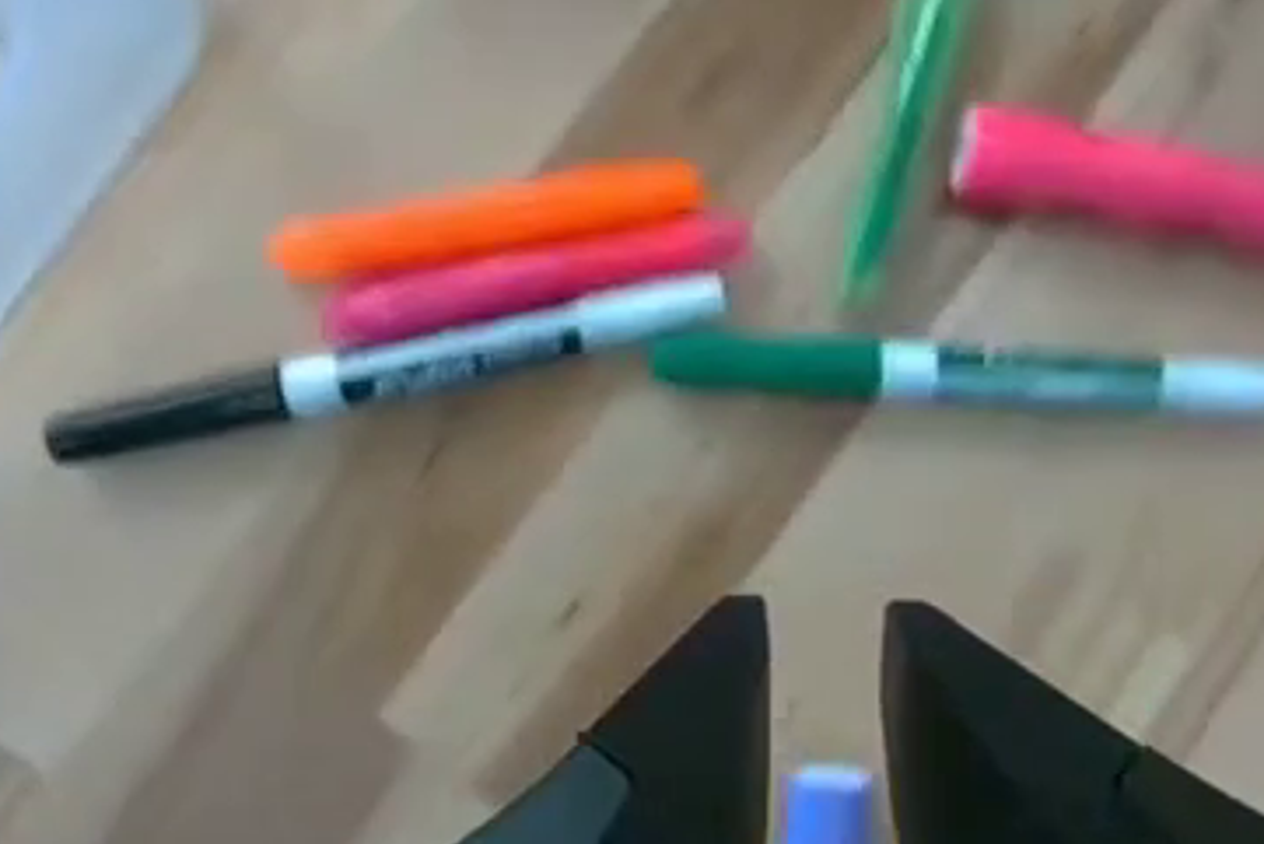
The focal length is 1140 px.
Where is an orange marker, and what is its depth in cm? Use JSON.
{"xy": [610, 194], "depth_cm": 23.2}
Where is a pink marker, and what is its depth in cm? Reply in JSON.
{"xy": [1038, 166], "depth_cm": 23.3}
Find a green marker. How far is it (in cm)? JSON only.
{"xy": [877, 369], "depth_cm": 23.3}
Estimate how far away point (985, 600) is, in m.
0.241
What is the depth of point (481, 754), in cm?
23.2
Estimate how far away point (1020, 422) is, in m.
0.244
